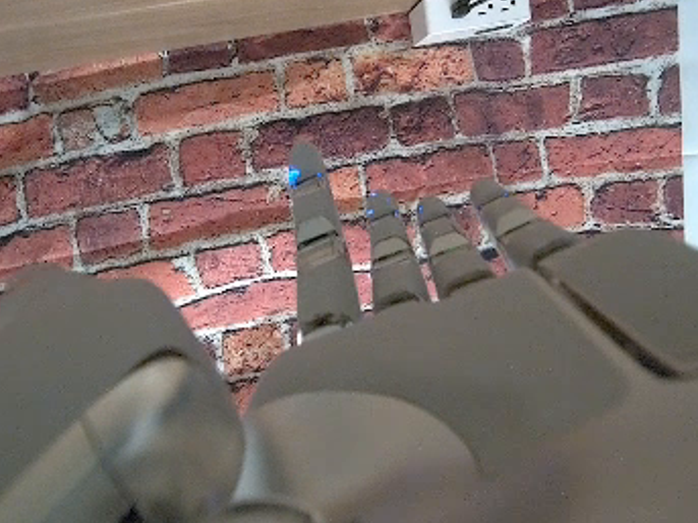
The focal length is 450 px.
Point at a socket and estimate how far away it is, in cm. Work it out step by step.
Pixel: (497, 15)
Endpoints: (411, 23), (528, 4)
Size in pixels = sqrt((528 - 411)^2 + (23 - 4)^2) = 119 px
Physical size: about 14.5 cm
Depth = focal length * physical size / size in pixels = 450 * 14.5 / 119 = 54.8 cm
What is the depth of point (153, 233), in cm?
57.8
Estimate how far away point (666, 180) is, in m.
0.631
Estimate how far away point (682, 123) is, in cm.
61.5
